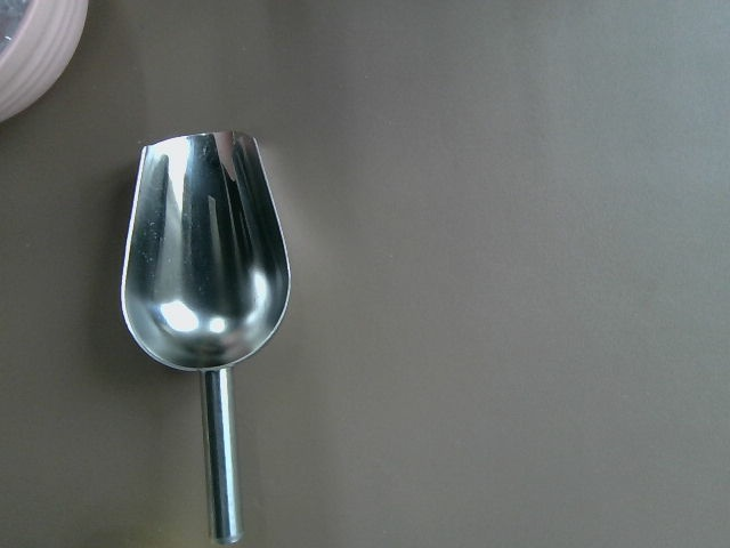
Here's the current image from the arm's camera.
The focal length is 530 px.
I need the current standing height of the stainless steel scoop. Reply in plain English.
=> In this pose, the height of the stainless steel scoop is 4.6 cm.
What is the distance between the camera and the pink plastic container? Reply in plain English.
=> In camera coordinates, the pink plastic container has a depth of 25.9 cm.
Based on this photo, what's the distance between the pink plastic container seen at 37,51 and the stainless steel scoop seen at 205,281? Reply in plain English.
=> Measured point to point, the pink plastic container seen at 37,51 and the stainless steel scoop seen at 205,281 are 14.3 cm apart.
